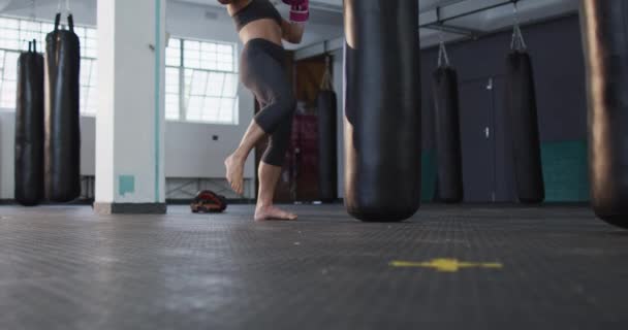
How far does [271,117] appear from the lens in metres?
2.88

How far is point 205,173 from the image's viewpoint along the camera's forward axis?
11562mm

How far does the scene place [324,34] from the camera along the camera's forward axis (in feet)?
40.3

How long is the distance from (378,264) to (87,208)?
596 centimetres

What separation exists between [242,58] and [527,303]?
258cm

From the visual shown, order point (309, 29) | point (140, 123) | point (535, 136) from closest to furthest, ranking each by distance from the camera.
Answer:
point (140, 123) < point (535, 136) < point (309, 29)

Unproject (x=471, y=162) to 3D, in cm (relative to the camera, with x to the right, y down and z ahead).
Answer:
(279, -5, 1087)

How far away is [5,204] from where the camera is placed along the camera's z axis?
9.59 metres

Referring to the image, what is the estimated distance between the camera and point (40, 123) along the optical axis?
24.1 feet

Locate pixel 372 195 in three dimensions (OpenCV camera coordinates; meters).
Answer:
(0.24, 0.12, 2.50)

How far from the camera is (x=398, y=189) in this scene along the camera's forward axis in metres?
2.49

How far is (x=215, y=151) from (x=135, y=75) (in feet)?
23.5

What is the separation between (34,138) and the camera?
729 cm

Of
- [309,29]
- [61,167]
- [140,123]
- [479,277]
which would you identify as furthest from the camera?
[309,29]

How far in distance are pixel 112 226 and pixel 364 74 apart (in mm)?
1207

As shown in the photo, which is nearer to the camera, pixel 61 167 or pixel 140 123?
pixel 140 123

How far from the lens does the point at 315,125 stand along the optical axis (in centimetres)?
1298

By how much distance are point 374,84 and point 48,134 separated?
14.2 feet

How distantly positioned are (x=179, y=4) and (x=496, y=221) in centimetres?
950

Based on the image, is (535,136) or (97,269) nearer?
(97,269)

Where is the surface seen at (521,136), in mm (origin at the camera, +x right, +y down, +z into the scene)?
(2326, -319, 6895)

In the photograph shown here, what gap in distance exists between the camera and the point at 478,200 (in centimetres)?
1068
